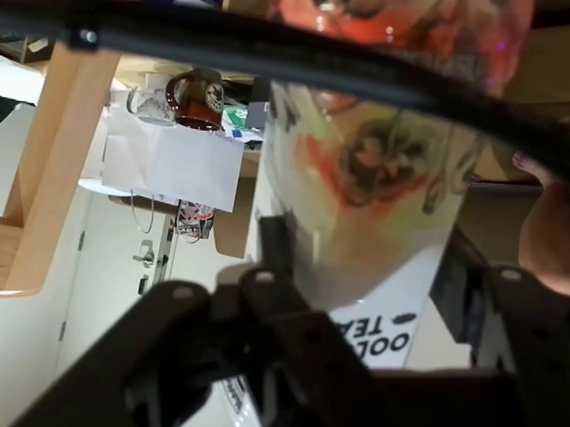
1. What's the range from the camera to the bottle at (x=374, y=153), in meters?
0.126 meters
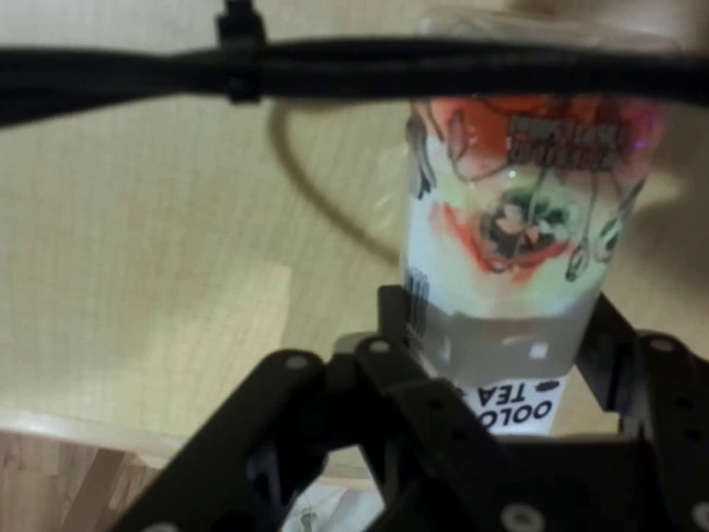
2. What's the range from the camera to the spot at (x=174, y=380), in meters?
0.235 meters
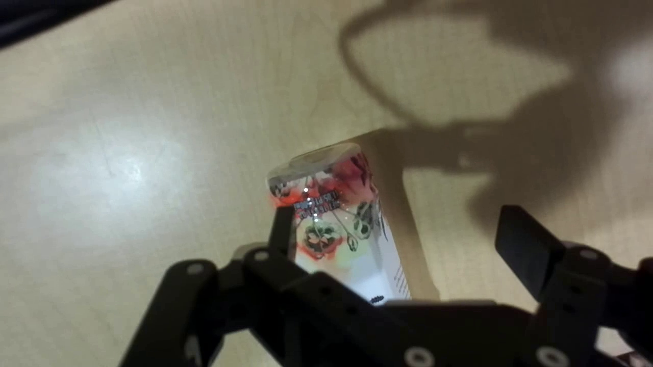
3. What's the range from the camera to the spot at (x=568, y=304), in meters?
0.088 meters
